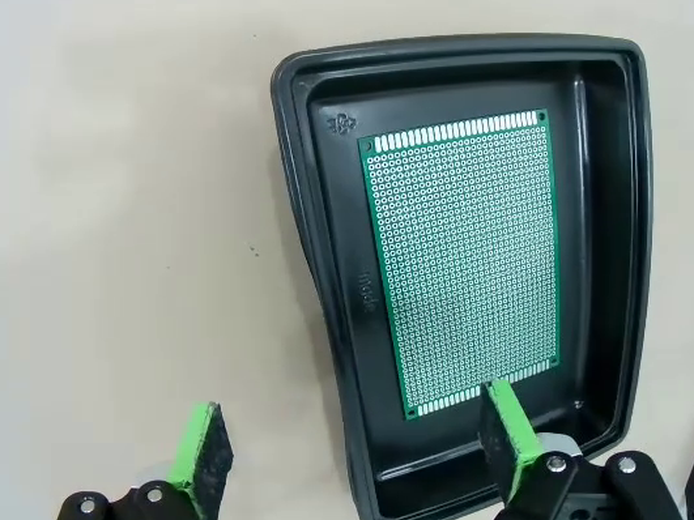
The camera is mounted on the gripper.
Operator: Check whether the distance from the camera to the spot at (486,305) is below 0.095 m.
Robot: No.
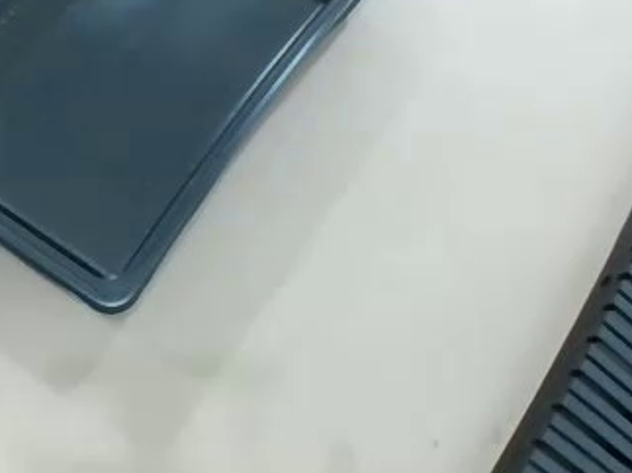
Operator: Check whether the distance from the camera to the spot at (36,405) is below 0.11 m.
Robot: No.
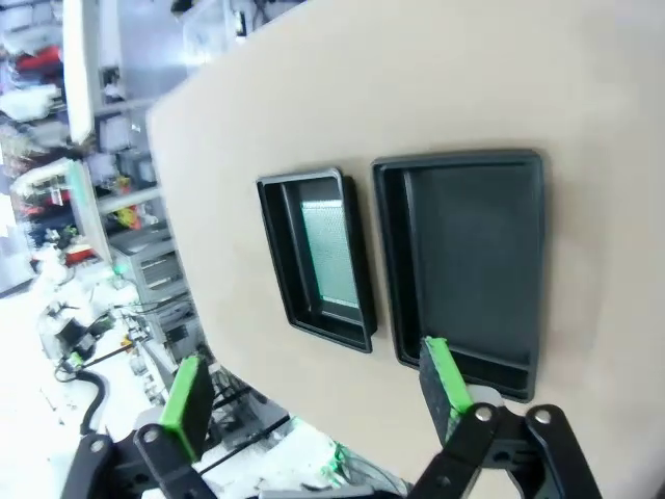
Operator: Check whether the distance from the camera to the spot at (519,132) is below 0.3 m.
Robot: Yes.
